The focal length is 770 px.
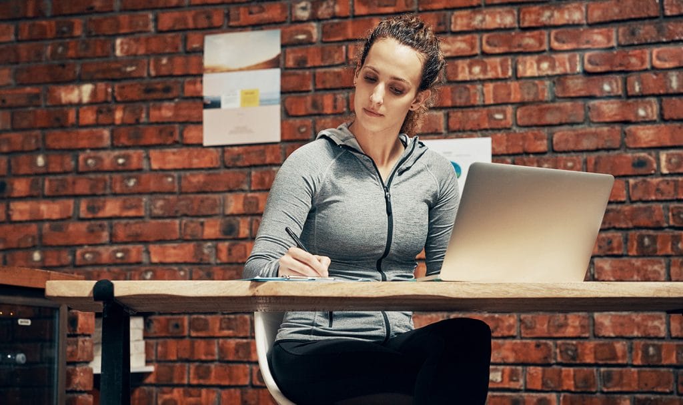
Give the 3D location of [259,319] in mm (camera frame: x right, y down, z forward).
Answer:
(-174, 247, 1632)

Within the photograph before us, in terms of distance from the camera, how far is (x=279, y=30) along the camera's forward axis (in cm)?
287

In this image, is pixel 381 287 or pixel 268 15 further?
pixel 268 15

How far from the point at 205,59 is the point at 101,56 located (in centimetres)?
43

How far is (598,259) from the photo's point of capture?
261cm

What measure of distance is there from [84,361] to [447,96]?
1.61m

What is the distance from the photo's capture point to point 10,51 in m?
3.05

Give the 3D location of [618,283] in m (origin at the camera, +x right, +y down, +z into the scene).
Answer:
(0.39, 0.11, 1.08)

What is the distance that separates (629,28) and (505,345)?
1.16m

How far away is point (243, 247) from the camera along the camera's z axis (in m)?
2.81

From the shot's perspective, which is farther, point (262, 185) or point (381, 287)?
point (262, 185)

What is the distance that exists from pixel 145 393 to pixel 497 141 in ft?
5.07

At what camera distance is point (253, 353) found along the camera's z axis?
275 cm

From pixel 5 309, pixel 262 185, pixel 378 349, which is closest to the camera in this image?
pixel 378 349

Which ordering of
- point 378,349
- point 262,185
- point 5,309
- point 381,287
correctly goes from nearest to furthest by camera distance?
point 381,287, point 378,349, point 5,309, point 262,185

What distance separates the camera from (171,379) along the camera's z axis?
279cm

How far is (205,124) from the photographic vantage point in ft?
9.45

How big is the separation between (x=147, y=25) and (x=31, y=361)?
4.32 ft

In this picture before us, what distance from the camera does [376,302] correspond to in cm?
116

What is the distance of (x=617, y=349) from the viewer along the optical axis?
2555mm

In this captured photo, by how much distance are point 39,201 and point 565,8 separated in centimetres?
207

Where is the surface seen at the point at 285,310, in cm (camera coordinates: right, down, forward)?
(-10, 19, 134)

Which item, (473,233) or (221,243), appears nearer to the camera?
(473,233)
